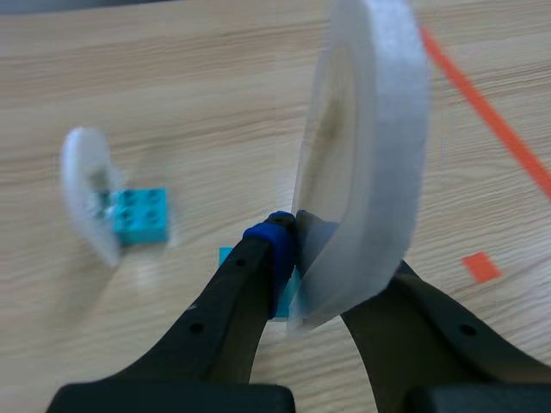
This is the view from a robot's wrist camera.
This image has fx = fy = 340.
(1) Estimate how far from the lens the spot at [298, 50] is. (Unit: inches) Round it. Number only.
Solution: 14
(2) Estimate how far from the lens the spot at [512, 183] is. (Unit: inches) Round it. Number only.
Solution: 11
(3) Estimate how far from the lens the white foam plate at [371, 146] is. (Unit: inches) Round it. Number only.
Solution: 2
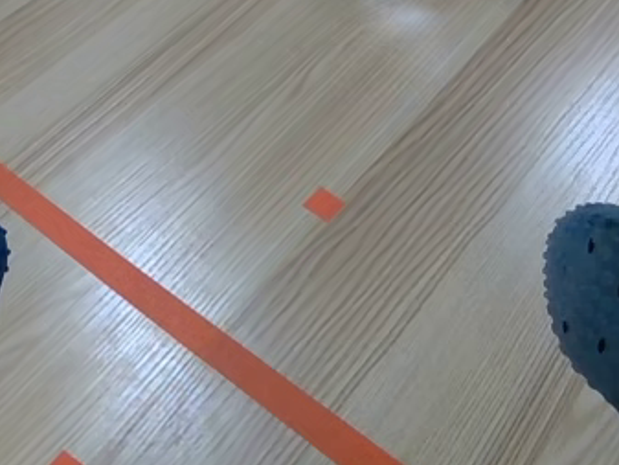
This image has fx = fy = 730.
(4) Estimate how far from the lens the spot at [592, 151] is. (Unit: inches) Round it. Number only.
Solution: 19
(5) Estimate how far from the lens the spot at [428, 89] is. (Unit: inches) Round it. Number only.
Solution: 20
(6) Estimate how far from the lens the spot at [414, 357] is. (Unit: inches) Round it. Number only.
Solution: 16
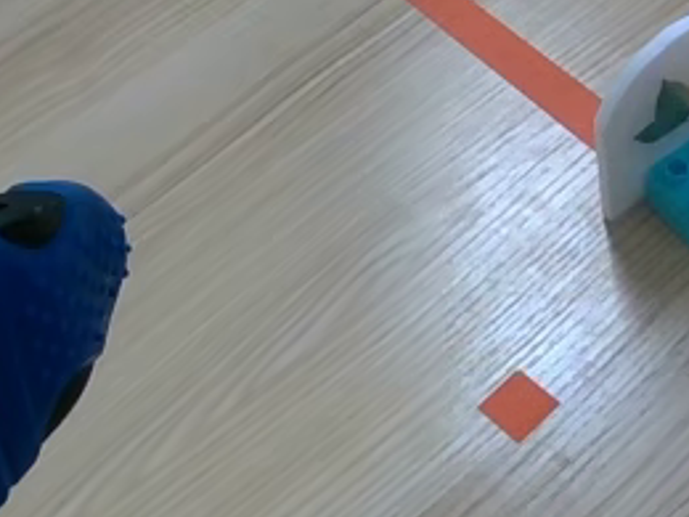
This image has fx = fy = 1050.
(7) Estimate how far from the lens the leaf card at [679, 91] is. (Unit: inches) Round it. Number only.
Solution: 13
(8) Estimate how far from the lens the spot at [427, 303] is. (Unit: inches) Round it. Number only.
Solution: 15
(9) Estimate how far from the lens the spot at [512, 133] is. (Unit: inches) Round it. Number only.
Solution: 16
